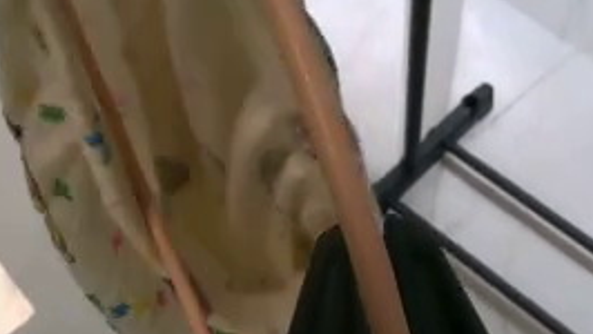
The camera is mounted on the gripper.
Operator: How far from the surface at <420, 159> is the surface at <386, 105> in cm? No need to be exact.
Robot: Around 15cm.
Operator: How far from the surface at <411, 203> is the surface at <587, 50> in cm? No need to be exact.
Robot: Around 45cm.
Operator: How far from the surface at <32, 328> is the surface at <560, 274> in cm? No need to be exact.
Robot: Around 84cm.
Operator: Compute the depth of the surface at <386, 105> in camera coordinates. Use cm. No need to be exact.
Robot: The camera is 131cm from the surface at <386, 105>.
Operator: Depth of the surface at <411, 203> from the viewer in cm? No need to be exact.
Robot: Looks like 119cm.
